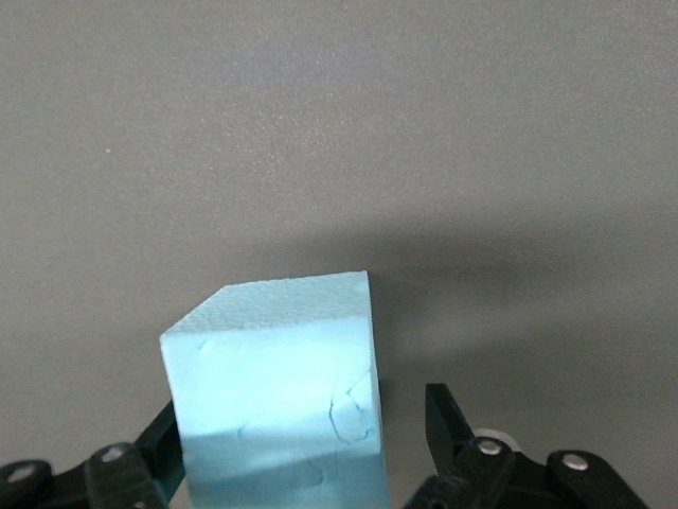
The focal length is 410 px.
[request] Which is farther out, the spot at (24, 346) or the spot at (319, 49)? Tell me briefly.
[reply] The spot at (24, 346).
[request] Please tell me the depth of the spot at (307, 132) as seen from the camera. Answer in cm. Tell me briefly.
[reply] 15.7 cm, roughly.
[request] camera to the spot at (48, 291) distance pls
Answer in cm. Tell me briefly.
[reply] About 17.3 cm from the camera.
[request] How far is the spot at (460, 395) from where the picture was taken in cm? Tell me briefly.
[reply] 17.2 cm, roughly.
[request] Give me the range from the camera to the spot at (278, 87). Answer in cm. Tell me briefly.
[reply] About 15.5 cm.
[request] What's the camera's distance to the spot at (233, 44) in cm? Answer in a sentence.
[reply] I'd say 15.3 cm.
